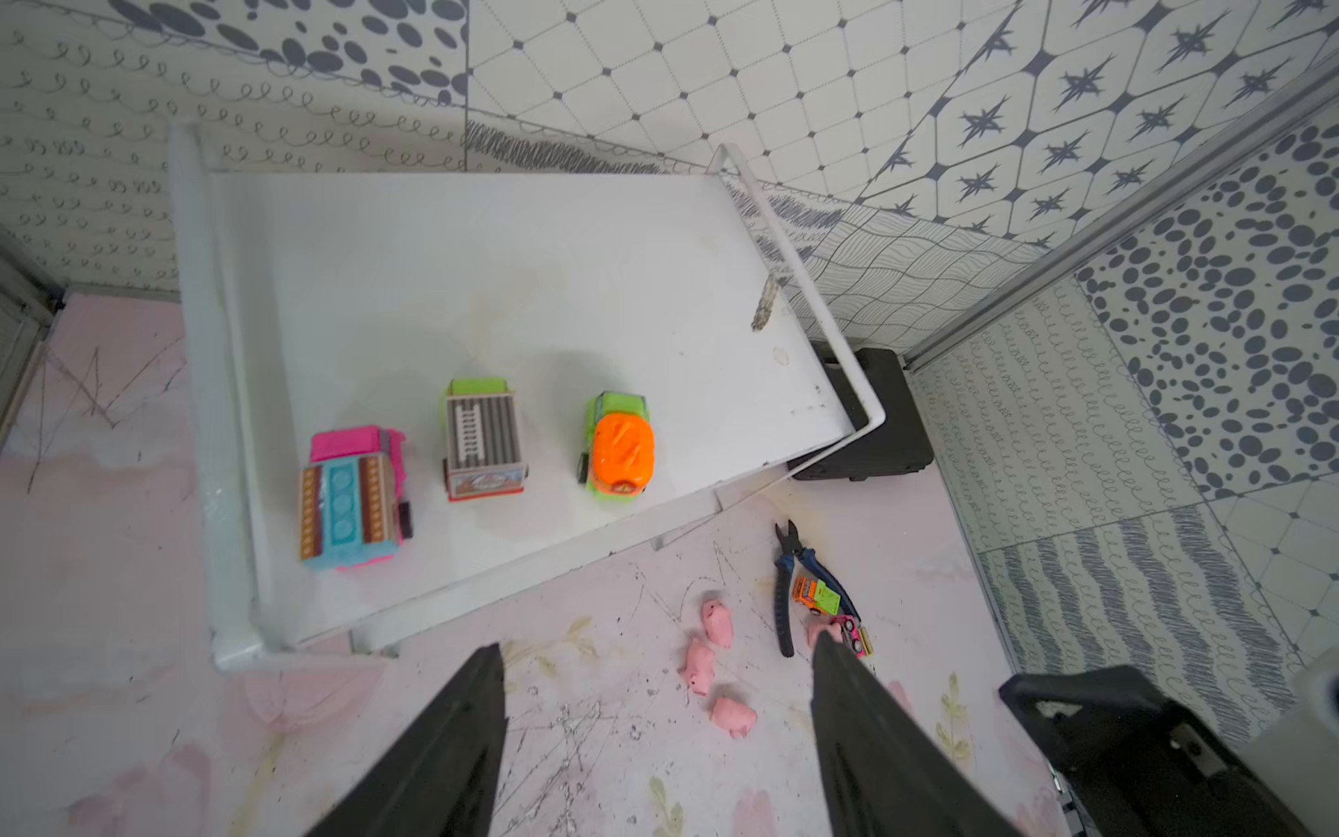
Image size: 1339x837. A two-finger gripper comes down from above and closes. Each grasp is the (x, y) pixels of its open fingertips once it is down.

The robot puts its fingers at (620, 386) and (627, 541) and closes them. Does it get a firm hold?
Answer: Yes

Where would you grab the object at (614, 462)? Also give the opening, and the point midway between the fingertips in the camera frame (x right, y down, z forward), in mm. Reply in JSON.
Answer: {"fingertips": [[605, 382], [617, 545]], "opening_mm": 73, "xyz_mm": [-22, 21, 212]}

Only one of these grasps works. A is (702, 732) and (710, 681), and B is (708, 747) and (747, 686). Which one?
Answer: B

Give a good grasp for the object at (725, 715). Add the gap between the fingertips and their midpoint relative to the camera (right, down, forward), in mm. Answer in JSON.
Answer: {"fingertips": [[724, 741], [733, 691]], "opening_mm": 45, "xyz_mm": [74, 312, 507]}

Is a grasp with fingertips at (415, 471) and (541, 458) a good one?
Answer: Yes

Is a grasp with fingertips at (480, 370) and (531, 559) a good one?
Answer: Yes

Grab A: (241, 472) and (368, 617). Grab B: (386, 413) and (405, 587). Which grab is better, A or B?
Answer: B

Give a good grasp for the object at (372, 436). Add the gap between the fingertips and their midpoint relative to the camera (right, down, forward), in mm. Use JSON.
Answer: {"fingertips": [[361, 408], [365, 613]], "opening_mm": 72, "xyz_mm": [-108, 33, 170]}

